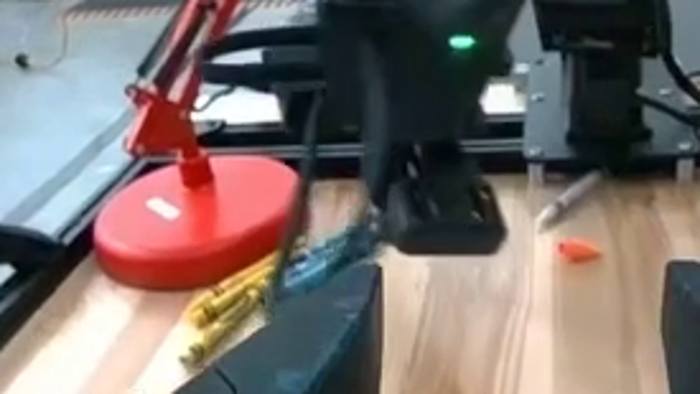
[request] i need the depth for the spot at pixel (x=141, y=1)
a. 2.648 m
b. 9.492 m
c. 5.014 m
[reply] c
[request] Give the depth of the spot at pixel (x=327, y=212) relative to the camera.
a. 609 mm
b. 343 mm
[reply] a
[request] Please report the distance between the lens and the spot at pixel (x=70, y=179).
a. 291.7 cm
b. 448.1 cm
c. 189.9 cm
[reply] a
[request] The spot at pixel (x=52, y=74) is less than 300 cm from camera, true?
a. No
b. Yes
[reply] a
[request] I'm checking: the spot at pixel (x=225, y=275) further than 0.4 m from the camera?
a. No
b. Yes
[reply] b
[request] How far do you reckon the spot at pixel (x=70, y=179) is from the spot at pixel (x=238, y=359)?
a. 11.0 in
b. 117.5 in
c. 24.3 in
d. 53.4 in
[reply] b
